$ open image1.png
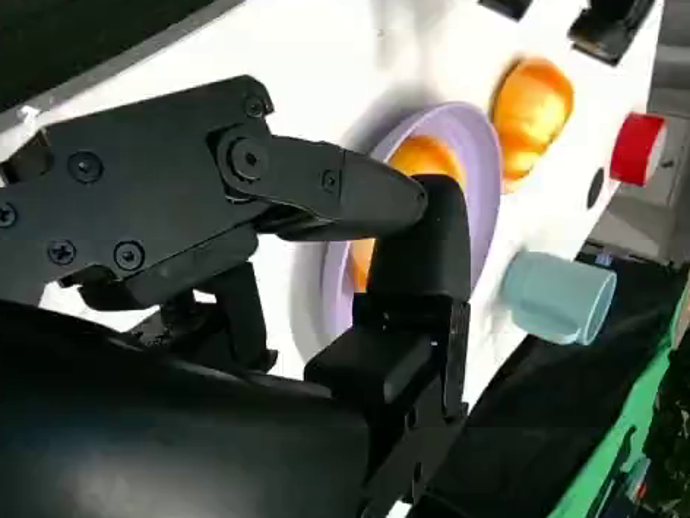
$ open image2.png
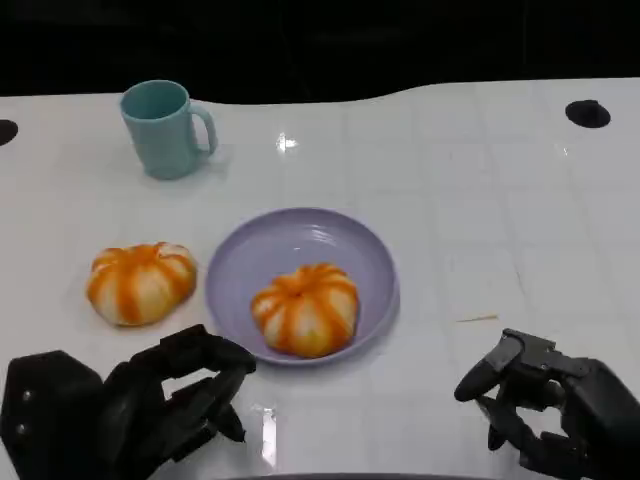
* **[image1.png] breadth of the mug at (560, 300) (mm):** 112
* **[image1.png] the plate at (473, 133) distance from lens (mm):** 384
